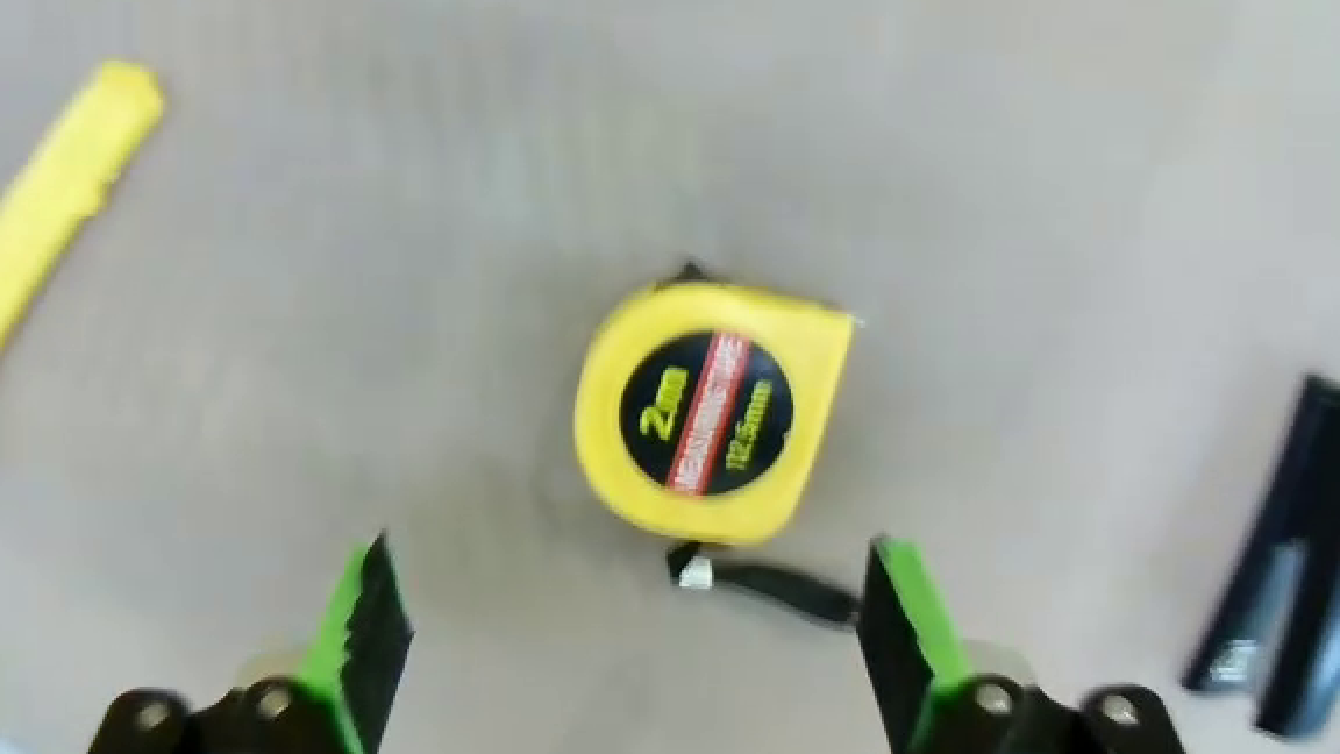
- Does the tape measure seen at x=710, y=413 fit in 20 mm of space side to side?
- no
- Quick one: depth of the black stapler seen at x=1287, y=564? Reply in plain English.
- Estimated at 210 mm.
